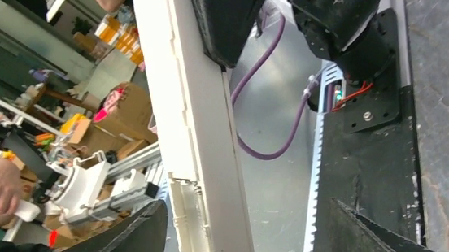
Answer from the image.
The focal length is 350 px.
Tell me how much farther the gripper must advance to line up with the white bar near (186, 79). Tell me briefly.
Something like 0.025m.
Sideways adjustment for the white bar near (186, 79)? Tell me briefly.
Close to 0.021m to the left.
